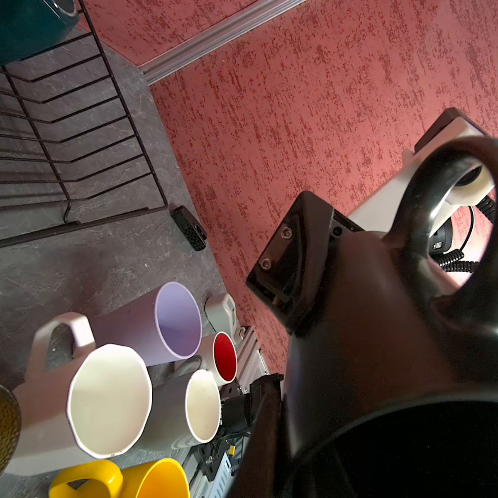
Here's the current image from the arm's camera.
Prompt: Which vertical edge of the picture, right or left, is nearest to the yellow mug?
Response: left

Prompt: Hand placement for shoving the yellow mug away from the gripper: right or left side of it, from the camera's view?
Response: right

